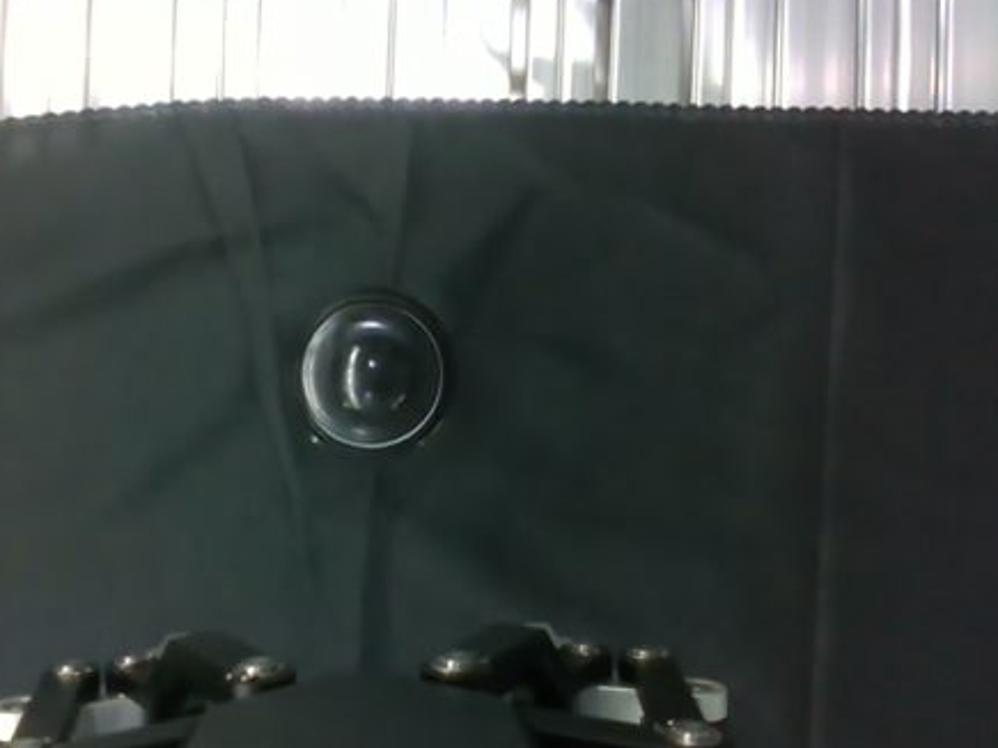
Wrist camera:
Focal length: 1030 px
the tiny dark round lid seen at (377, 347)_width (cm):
5
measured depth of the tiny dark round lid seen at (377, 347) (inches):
15
